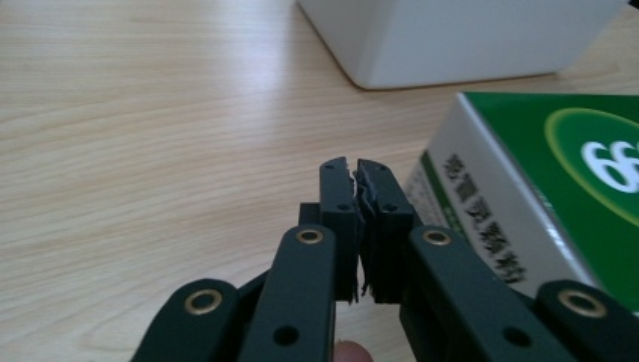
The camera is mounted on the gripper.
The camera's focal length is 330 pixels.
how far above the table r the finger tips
4.5cm

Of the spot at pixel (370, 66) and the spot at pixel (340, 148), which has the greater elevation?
the spot at pixel (370, 66)

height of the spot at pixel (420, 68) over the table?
2.3cm

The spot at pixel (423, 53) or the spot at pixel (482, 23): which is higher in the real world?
the spot at pixel (482, 23)

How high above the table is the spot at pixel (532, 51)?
3.3cm

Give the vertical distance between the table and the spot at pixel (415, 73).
1.9cm

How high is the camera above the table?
13.5cm

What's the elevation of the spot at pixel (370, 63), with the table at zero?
2.7cm

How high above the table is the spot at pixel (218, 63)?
0.0cm

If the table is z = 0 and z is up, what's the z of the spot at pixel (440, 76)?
1.5cm

